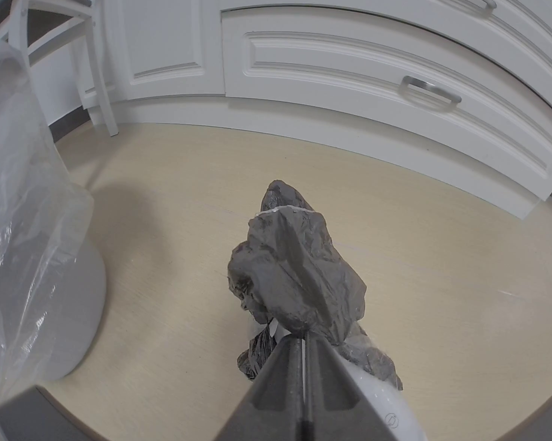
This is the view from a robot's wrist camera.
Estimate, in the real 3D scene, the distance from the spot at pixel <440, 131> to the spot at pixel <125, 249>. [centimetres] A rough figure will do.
54 cm
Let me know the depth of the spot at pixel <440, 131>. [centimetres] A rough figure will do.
27 cm
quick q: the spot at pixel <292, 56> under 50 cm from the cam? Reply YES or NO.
YES
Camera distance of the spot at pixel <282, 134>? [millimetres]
428 mm
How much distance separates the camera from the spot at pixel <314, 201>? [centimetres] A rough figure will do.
27 cm
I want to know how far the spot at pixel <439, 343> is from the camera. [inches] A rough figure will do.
5 in
